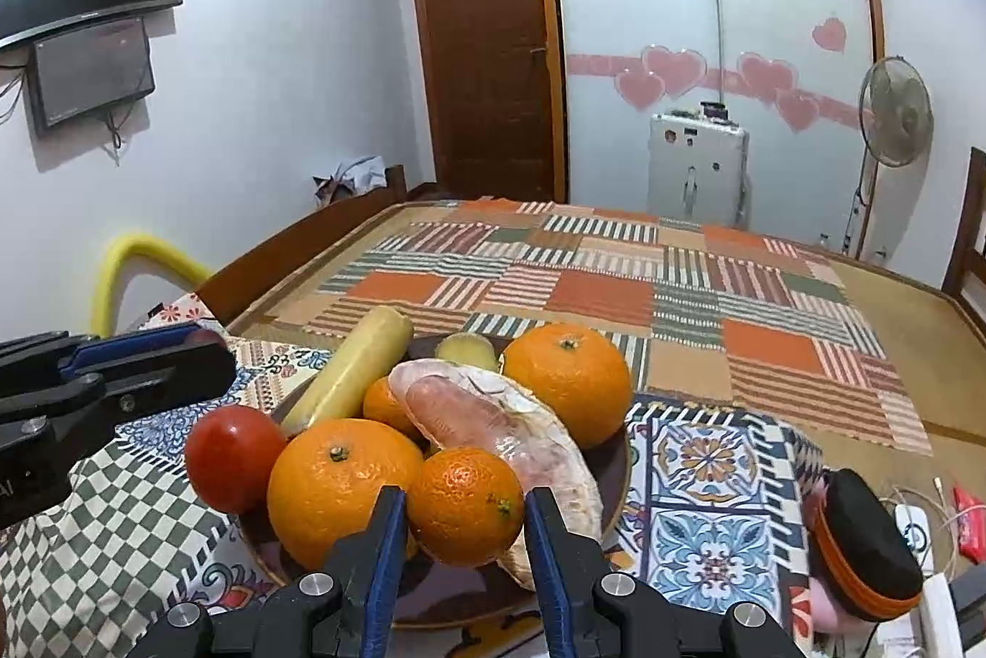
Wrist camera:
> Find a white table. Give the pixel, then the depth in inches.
not visible
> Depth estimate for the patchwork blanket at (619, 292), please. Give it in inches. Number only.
29.6
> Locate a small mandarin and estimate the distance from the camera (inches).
(468, 498), 4.3 inches
